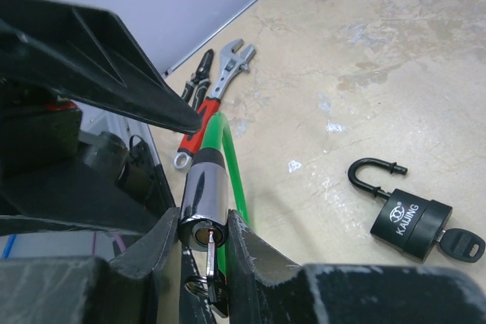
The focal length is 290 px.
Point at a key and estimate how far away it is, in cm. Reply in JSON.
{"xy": [462, 244], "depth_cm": 24.6}
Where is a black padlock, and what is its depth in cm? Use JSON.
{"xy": [412, 219], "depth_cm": 26.5}
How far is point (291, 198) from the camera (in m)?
0.361
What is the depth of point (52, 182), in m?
0.177
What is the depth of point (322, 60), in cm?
42.1
